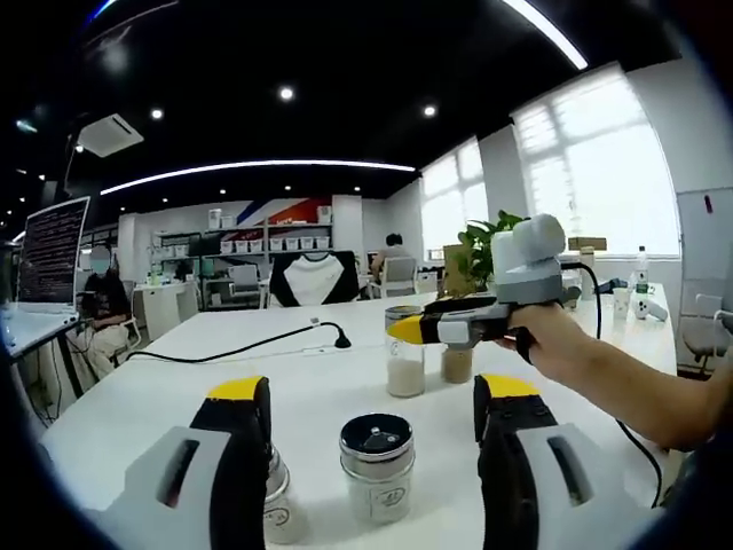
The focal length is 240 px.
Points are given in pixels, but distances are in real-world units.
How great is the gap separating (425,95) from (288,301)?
112.03 inches

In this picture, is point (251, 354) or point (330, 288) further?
point (330, 288)

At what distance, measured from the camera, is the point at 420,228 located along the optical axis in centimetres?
443.2

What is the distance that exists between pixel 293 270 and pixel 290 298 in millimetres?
152

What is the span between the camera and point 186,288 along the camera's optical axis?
2.984 m

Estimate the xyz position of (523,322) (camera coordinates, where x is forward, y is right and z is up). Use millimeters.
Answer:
(174, 129, -43)

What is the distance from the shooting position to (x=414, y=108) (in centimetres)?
263.5

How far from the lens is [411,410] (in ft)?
0.872

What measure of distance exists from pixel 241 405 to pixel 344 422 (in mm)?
221

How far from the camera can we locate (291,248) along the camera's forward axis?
187.57 inches

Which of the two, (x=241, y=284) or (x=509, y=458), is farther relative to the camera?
(x=241, y=284)

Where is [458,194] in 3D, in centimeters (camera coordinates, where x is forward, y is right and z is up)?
(331.7, 127.3, 117.6)

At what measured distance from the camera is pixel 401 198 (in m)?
5.066

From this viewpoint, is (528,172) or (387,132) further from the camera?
(387,132)

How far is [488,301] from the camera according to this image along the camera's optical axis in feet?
0.800

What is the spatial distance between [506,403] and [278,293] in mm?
1217

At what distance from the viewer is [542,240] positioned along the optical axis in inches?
6.11
